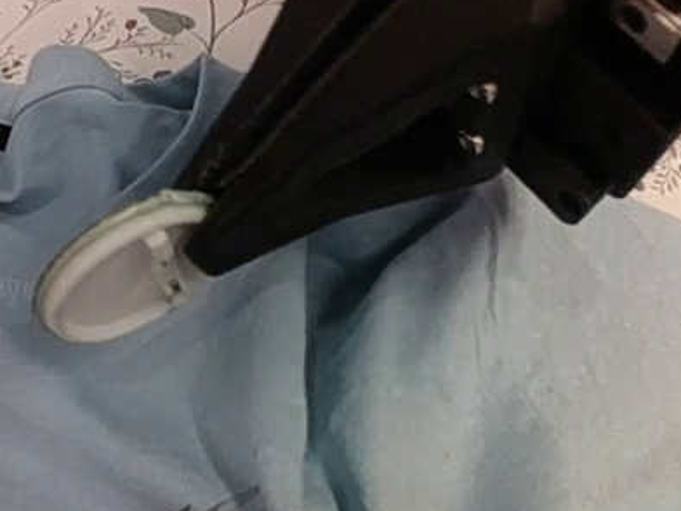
Prompt: Taking point (490, 23) as the closer one, how much farther is point (449, 183)? In centimetres, please. Return JSON.
Response: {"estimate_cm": 4.6}

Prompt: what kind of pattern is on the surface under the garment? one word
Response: floral

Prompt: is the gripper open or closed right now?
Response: It looks closed, or nearly so, at the edge of the pale oval object.

Prompt: Which lies at the greater depth: the shirt at pixel (278, 437) or the point at pixel (106, 292)? Return JSON.
Response: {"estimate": "shirt"}

Prompt: Point (574, 70) vs point (79, 351): is the first one farther from the camera? Return JSON.
Response: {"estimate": false}

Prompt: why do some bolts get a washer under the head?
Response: A washer spreads the clamping load and protects the surface underneath.

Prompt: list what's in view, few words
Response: blue garment, black gripper, pale oval ring-like object, printed surface

